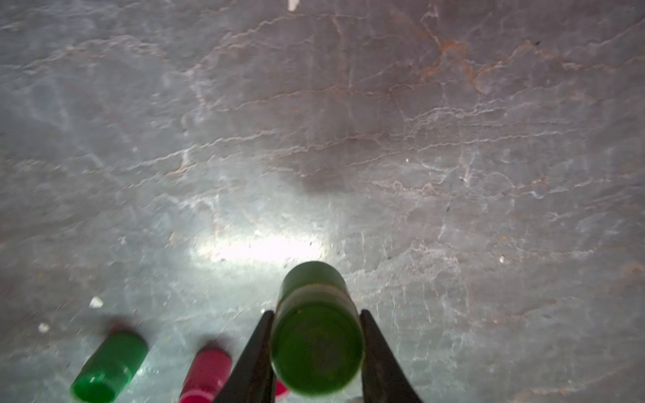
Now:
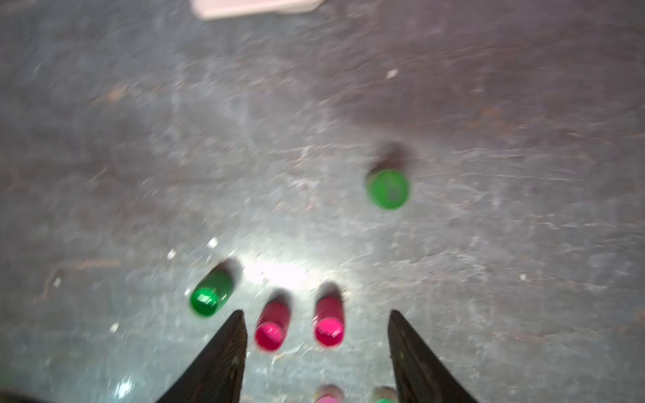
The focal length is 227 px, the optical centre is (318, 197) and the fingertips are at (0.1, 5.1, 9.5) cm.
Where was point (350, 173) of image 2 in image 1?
[263, 176]
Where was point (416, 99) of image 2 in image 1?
[340, 42]
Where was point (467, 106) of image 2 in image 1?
[419, 44]
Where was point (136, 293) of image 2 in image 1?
[18, 379]
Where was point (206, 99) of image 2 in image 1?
out of view
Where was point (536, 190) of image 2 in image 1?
[518, 154]
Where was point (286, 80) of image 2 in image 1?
[114, 40]
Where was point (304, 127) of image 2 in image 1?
[172, 118]
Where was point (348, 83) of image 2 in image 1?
[223, 31]
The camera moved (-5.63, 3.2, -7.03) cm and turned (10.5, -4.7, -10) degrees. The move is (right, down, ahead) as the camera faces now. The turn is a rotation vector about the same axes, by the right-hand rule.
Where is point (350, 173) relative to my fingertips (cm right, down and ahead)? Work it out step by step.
Same point in image 1: (263, 176)
Lens distortion: small
Without the rotation = (263, 176) rotated by (-10.5, 4.7, 10) degrees = (283, 210)
Shift in x = 283 - 350 = -67 px
Pixels from centre = 283 - 318 = -35 px
Depth = (focal length * move right - pixels from centre * move ahead) / shift = (227 * (-5.63) - (-35) * (-7.03)) / (-67) = (-1278.01 - 246.05) / (-67) = -1524.06 / (-67) = 22.7 cm
Right of the camera ~ 3.3 cm
Down from the camera ~ -2.2 cm
Offset = (right, down, depth) - fingertips = (3.3, -2.2, 22.7) - (0.1, 5.1, 9.5) = (3.2, -7.3, 13.2) cm
Between the fingers? no
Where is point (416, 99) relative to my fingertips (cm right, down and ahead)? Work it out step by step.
Same point in image 1: (340, 42)
Lens distortion: small
Without the rotation = (340, 42) rotated by (-10.5, 4.7, 10) degrees = (377, 102)
Shift in x = 377 - 416 = -39 px
Pixels from centre = 377 - 318 = 59 px
Depth = (focal length * move right - pixels from centre * move ahead) / shift = (227 * (-5.63) - 59 * (-7.03)) / (-39) = (-1278.01 - (-414.77)) / (-39) = -863.24 / (-39) = 22.1 cm
Right of the camera ~ 9.6 cm
Down from the camera ~ -9.0 cm
Offset = (right, down, depth) - fingertips = (9.6, -9.0, 22.1) - (0.1, 5.1, 9.5) = (9.5, -14.1, 12.6) cm
Between the fingers? no
